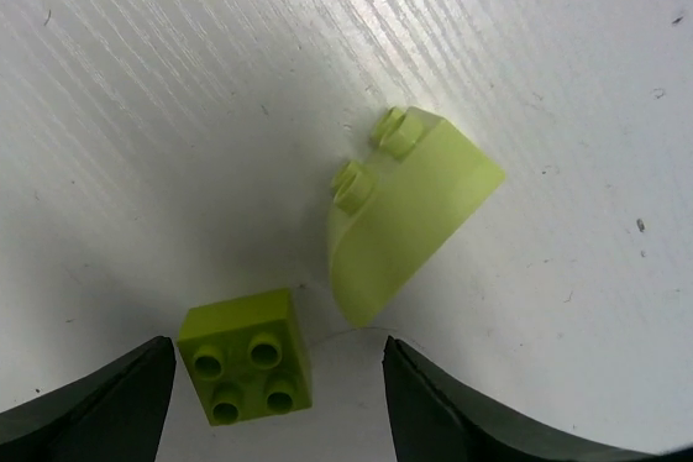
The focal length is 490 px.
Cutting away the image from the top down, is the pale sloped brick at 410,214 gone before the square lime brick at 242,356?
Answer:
Yes.
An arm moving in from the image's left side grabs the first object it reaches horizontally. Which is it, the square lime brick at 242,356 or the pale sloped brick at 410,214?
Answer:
The square lime brick.
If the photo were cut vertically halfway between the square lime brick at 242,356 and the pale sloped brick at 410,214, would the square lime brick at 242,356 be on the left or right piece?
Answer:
Left.
